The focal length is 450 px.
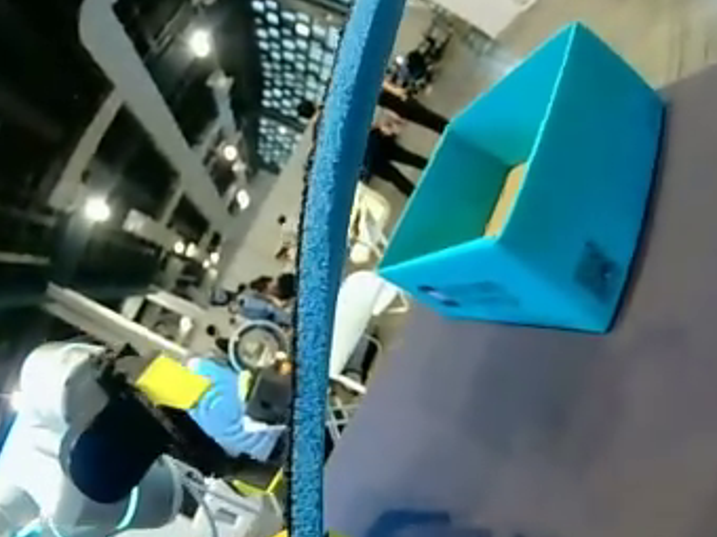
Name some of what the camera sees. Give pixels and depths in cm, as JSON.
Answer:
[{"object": "insole", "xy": [315, 321], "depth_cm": 7.2}]

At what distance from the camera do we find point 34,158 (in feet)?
15.207

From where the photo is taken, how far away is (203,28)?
6385 mm

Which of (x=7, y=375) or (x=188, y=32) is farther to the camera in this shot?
(x=188, y=32)

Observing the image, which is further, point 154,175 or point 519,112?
point 154,175

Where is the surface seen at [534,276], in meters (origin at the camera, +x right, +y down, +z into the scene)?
(0.145, 0.001, 0.348)

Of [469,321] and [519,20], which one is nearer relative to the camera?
[469,321]

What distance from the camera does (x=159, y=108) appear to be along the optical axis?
6.468m

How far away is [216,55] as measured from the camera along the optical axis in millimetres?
7068

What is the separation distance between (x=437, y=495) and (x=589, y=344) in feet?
0.794

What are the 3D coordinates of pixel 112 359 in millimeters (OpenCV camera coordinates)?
(-168, 56, 266)

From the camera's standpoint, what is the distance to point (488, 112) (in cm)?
62.5

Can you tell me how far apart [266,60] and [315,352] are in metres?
8.399

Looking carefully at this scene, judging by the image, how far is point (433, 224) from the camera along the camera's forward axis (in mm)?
707

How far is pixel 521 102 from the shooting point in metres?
0.564

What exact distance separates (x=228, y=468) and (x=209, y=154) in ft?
25.878

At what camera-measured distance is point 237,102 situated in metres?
7.660

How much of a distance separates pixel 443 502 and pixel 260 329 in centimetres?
309.7
